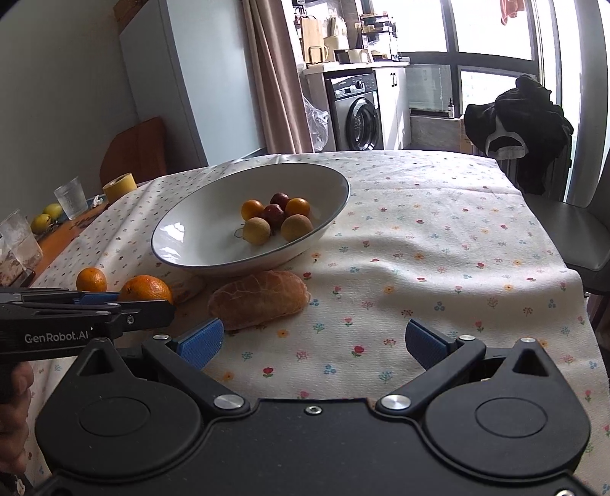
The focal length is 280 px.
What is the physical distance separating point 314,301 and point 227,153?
1043mm

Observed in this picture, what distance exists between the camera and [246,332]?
0.192 m

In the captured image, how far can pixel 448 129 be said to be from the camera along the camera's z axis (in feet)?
7.278

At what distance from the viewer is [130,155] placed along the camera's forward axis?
1.037 meters

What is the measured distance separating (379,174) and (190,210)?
0.826ft

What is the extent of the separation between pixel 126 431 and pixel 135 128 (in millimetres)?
1413

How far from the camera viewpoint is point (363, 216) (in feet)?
0.957

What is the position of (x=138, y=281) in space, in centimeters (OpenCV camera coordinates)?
(-12.5, 2.1, 17.5)

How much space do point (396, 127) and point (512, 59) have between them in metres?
1.319

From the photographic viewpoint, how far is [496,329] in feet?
0.498

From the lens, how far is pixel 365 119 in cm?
178.9

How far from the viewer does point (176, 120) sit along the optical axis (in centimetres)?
96.7

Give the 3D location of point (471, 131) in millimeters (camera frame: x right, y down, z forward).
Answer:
(619, -469, 915)

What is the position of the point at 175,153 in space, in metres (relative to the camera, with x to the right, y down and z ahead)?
(-0.595, -0.423, 1.078)

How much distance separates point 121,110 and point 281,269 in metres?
1.441

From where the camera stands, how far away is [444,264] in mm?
210

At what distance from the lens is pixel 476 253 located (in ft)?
0.697

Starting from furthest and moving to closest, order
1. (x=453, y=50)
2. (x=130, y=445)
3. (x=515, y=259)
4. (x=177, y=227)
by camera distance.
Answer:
(x=453, y=50) → (x=177, y=227) → (x=515, y=259) → (x=130, y=445)

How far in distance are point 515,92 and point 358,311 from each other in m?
1.136

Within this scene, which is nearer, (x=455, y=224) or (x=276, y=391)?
(x=276, y=391)

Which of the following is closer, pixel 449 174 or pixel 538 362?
pixel 538 362

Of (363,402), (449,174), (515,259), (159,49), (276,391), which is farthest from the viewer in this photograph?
(159,49)
